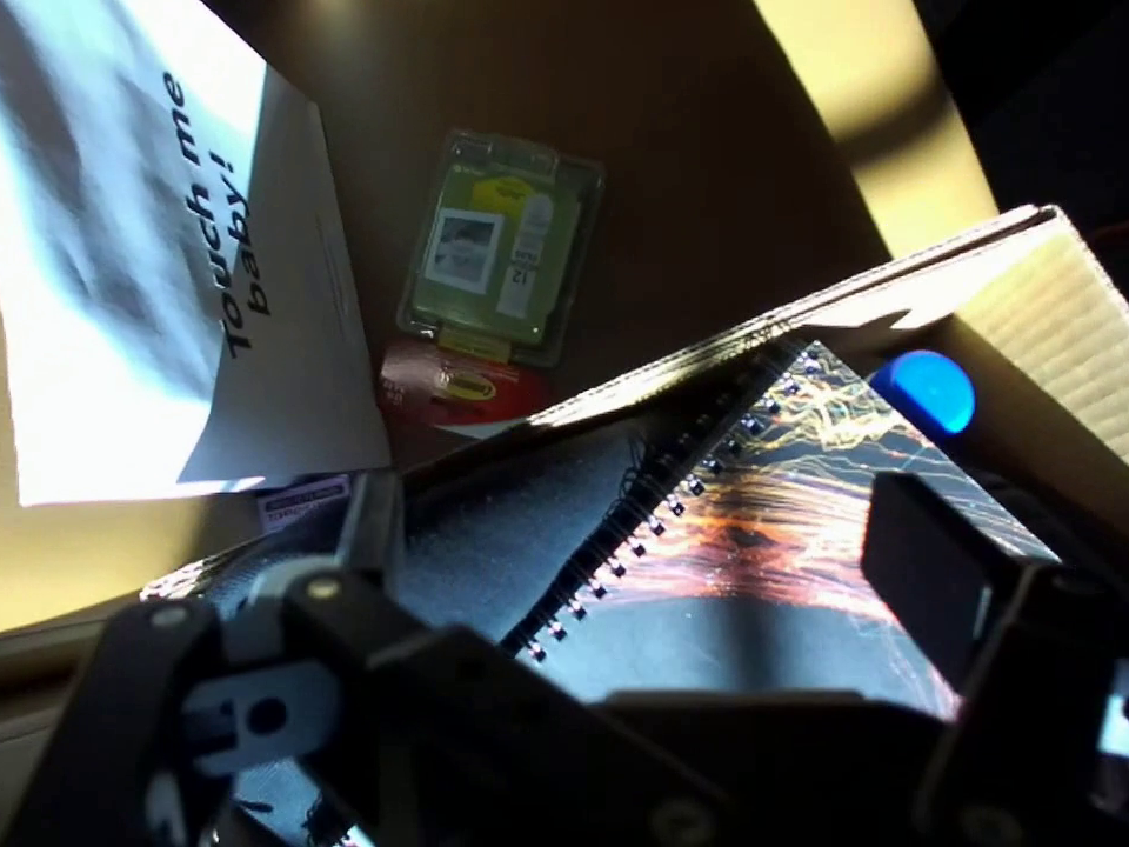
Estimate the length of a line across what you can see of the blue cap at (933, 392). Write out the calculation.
Physical span ≈ 3.2 cm
Opposite edges: (895, 358), (969, 423)
Span in pixels = √((969 - 895)² + (423 - 358)²) = 98 px
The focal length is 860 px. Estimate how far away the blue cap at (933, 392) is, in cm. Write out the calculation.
Depth = focal length · physical span / span in pixels = 860 · 3.2 / 98 = 28.1 cm
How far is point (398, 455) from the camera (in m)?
0.517
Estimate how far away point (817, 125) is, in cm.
55.9
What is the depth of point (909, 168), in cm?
56.2
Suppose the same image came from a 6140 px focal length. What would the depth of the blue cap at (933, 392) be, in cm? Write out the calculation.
Depth = focal length · physical span / span in pixels = 6140 · 3.2 / 98 = 200.5 cm
